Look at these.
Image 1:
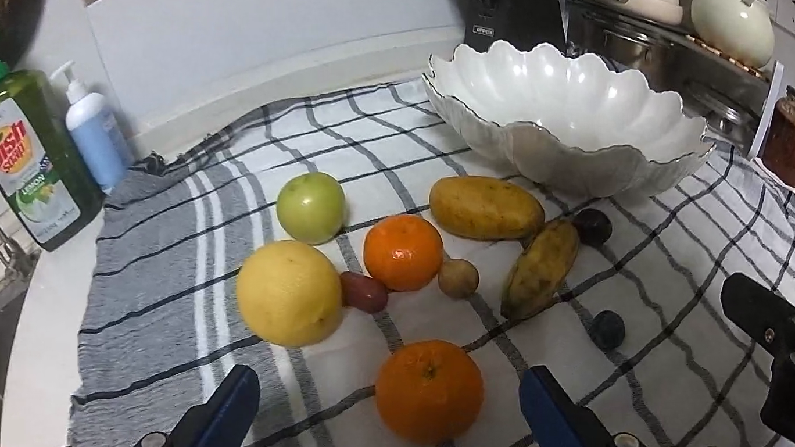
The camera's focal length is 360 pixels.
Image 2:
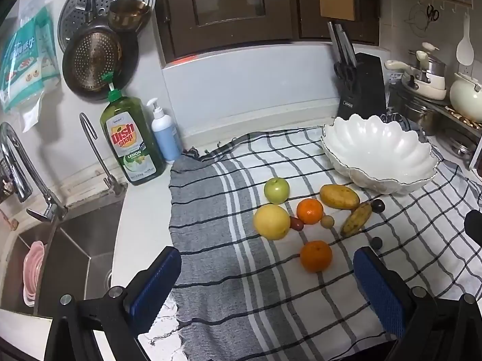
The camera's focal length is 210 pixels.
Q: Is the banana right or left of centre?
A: right
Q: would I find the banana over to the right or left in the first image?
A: right
